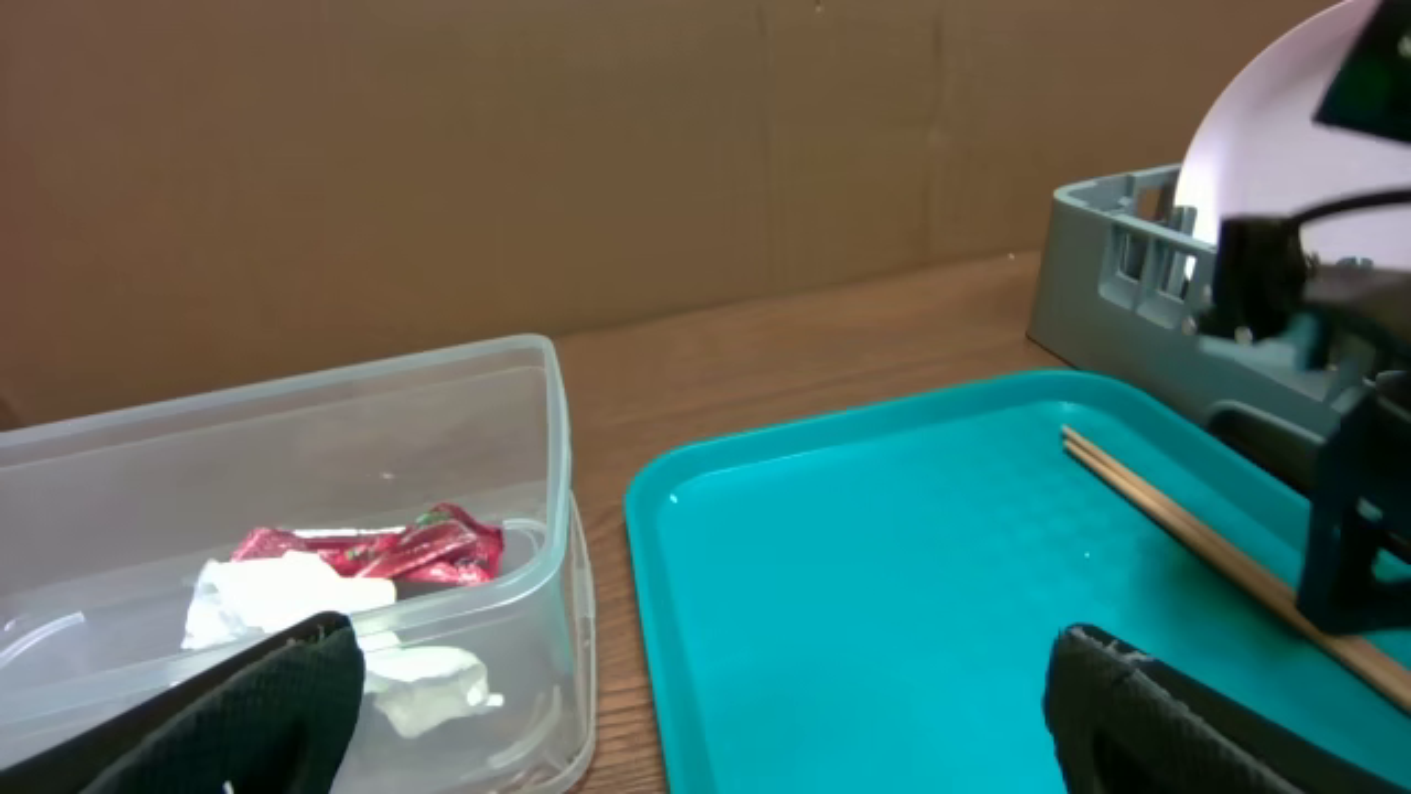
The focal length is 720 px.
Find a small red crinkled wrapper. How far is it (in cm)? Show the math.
Pixel: (444, 550)
Opposite edges: (252, 529), (502, 548)
Apparent size = sqrt((502 - 252)**2 + (548 - 529)**2) = 251 px
True size ~ 11.0 cm
Depth = focal length * true size / apparent size = 720 * 11.0 / 251 = 31.6 cm
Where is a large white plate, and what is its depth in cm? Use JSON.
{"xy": [1271, 164], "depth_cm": 42.9}
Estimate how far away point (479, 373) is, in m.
0.34
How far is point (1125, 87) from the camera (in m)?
0.60
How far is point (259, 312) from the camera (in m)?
0.56
